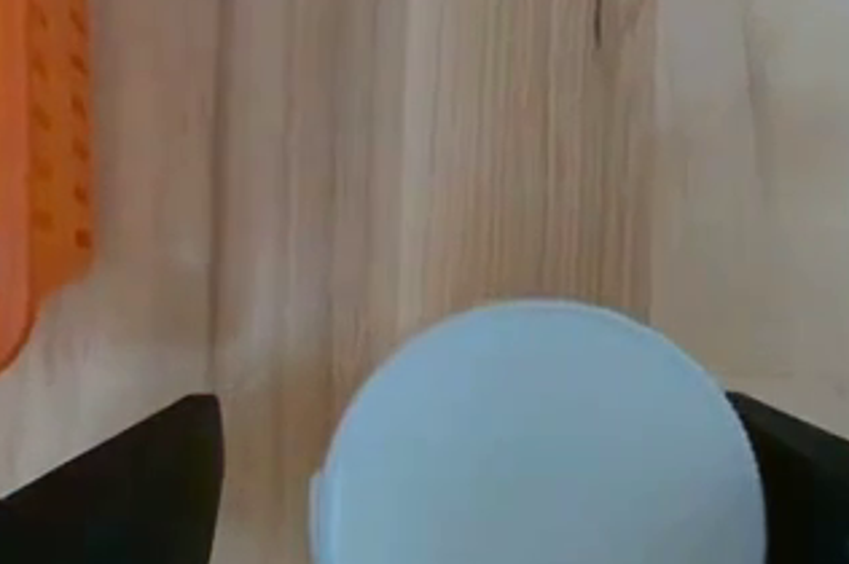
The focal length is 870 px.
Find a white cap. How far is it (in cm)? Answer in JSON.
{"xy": [541, 522], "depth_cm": 8.5}
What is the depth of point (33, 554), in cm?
6.6
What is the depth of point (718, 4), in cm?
15.3
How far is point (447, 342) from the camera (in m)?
0.09
